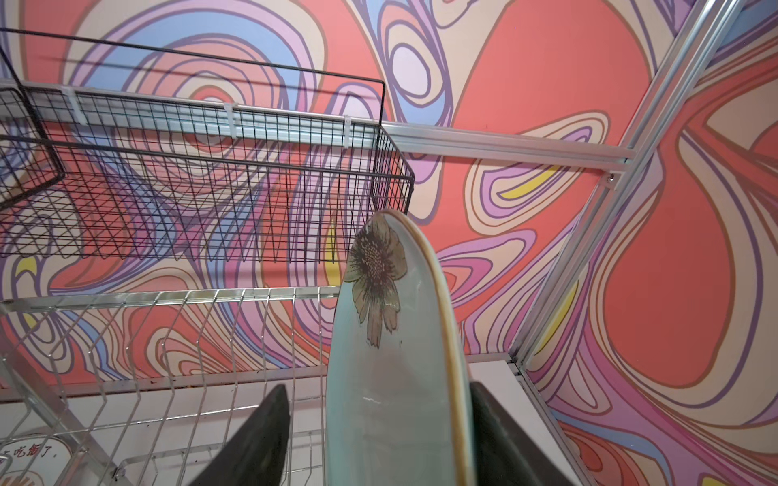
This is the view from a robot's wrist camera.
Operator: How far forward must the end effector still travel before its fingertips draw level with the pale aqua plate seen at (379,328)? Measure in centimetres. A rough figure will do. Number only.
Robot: 7
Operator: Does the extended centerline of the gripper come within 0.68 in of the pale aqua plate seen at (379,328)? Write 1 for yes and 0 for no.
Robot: 0
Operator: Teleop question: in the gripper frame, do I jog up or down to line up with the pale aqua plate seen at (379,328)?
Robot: down
